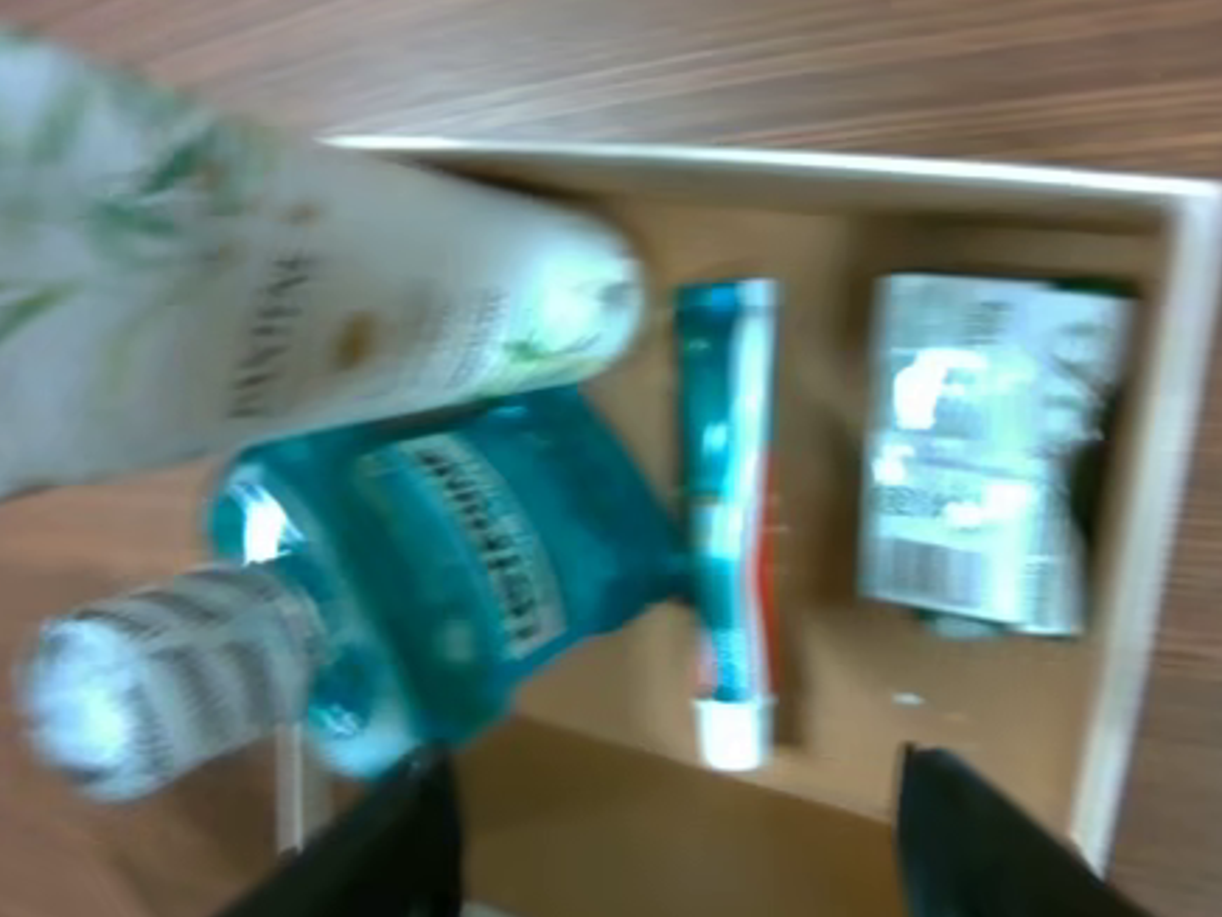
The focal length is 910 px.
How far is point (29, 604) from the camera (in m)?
0.428
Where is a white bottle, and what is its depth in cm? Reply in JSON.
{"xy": [135, 284], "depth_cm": 12.9}
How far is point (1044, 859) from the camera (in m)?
0.067
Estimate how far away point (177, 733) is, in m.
0.140
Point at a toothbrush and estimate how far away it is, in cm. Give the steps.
Pixel: (721, 312)
Edges: (725, 284), (725, 769)
Size in the image = 769 - 284 = 485 px
Actual size: about 14.5 cm
Distance = focal length * actual size / size in the image = 910 * 14.5 / 485 = 27.2 cm
